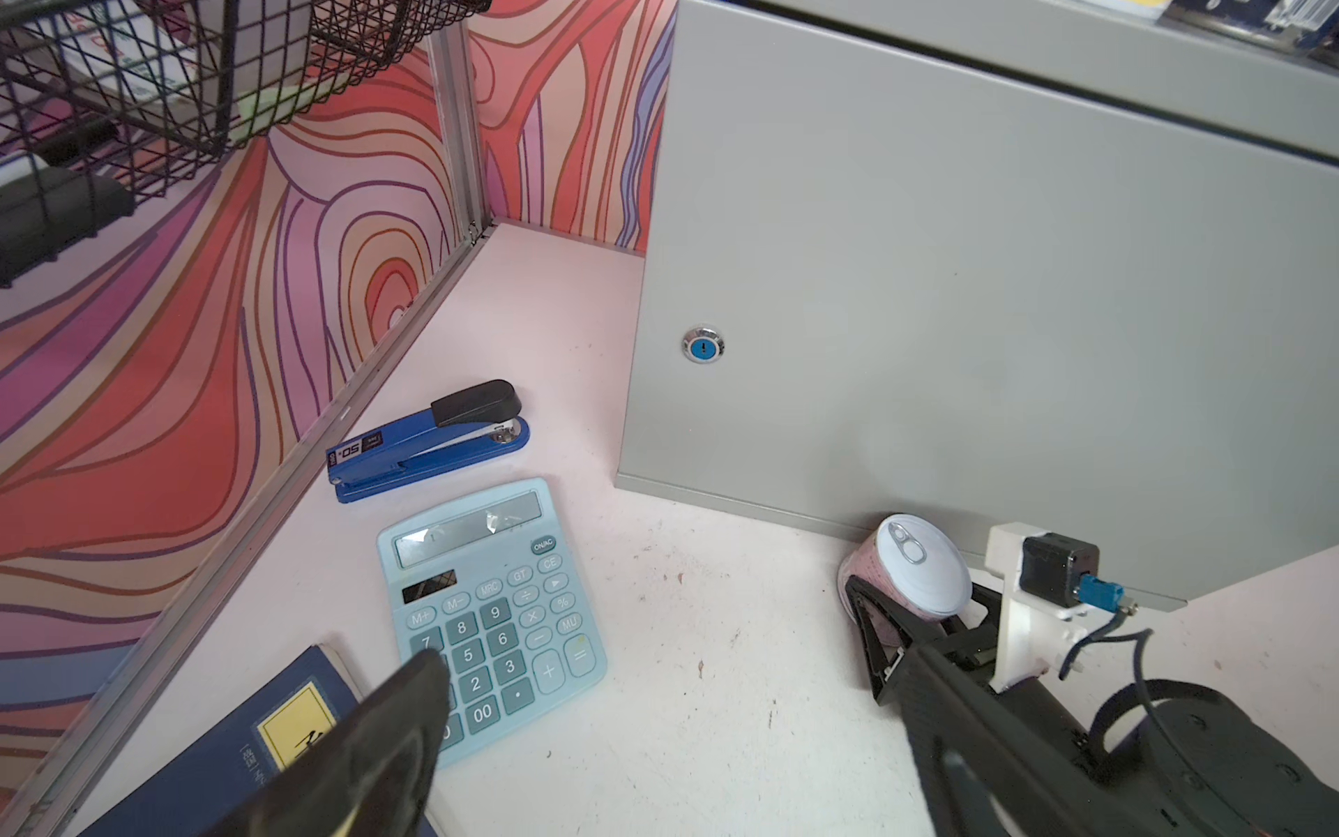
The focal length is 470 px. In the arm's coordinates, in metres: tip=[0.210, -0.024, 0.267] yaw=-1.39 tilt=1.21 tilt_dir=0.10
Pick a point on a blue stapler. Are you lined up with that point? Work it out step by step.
Blue stapler: pixel (427, 441)
Going straight down, the gripper lands at: (583, 805)
Offset right in the picture ≈ -0.149 m
Offset up in the picture ≈ 0.211 m
Picture right, in the arm's axes = (cos(yaw), sin(yaw)) = (cos(-1.39), sin(-1.39)) = (0.180, -0.984)
Picture up, in the arm's axes = (-sin(yaw), cos(yaw)) = (0.984, 0.180)
Move = offset right × picture right + offset up × picture up = -0.149 × (0.180, -0.984) + 0.211 × (0.984, 0.180) = (0.181, 0.185) m
New position = tip + move = (0.210, -0.024) + (0.181, 0.185) = (0.391, 0.161) m
Length of the move = √(0.181² + 0.185²) = 0.259 m
Lined up (within 0.02 m)? 0.259 ≥ 0.02, so no
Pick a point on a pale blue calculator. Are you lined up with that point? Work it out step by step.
Pale blue calculator: pixel (499, 616)
Going straight down, the gripper lands at: (583, 805)
Offset right in the picture ≈ -0.068 m
Offset up in the picture ≈ 0.093 m
Picture right, in the arm's axes = (cos(yaw), sin(yaw)) = (cos(-1.39), sin(-1.39)) = (0.180, -0.984)
Picture up, in the arm's axes = (-sin(yaw), cos(yaw)) = (0.984, 0.180)
Move = offset right × picture right + offset up × picture up = -0.068 × (0.180, -0.984) + 0.093 × (0.984, 0.180) = (0.079, 0.084) m
New position = tip + move = (0.210, -0.024) + (0.079, 0.084) = (0.289, 0.060) m
Length of the move = √(0.079² + 0.084²) = 0.115 m
Lined up (within 0.02 m)? 0.115 ≥ 0.02, so no
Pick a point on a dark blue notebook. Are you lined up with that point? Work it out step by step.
Dark blue notebook: pixel (239, 754)
Going straight down, the gripper lands at: (583, 805)
Offset right in the picture ≈ -0.192 m
Offset up in the picture ≈ 0.021 m
Picture right, in the arm's axes = (cos(yaw), sin(yaw)) = (cos(-1.39), sin(-1.39)) = (0.180, -0.984)
Picture up, in the arm's axes = (-sin(yaw), cos(yaw)) = (0.984, 0.180)
Move = offset right × picture right + offset up × picture up = -0.192 × (0.180, -0.984) + 0.021 × (0.984, 0.180) = (-0.014, 0.193) m
New position = tip + move = (0.210, -0.024) + (-0.014, 0.193) = (0.196, 0.169) m
Length of the move = √((-0.014)² + 0.193²) = 0.194 m
Lined up (within 0.02 m)? 0.194 ≥ 0.02, so no
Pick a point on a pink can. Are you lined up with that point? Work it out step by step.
Pink can: pixel (921, 569)
Going straight down, the gripper lands at: (583, 805)
Offset right in the picture ≈ 0.233 m
Offset up in the picture ≈ 0.126 m
Picture right, in the arm's axes = (cos(yaw), sin(yaw)) = (cos(-1.39), sin(-1.39)) = (0.180, -0.984)
Picture up, in the arm's axes = (-sin(yaw), cos(yaw)) = (0.984, 0.180)
Move = offset right × picture right + offset up × picture up = 0.233 × (0.180, -0.984) + 0.126 × (0.984, 0.180) = (0.166, -0.207) m
New position = tip + move = (0.210, -0.024) + (0.166, -0.207) = (0.376, -0.231) m
Length of the move = √(0.166² + (-0.207)²) = 0.265 m
Lined up (within 0.02 m)? 0.265 ≥ 0.02, so no
